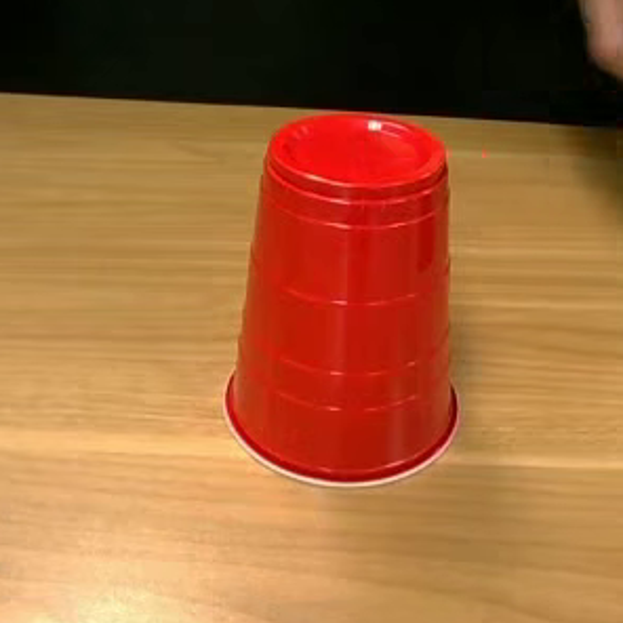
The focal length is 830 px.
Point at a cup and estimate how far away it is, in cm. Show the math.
Position in the image: (339, 396)
Opposite edges: (342, 114), (342, 485)
Size in pixels = 485 - 114 = 371 px
Real size ≈ 13.4 cm
Distance = focal length · real size / size in pixels = 830 · 13.4 / 371 = 30.0 cm
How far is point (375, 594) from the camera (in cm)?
26.0
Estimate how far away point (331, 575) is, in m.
0.26
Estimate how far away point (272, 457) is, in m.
0.30
